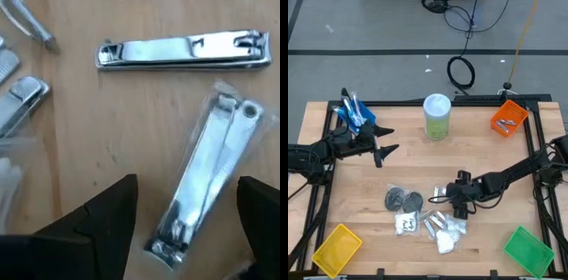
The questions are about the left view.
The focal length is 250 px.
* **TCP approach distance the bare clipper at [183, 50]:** 2.2 cm.
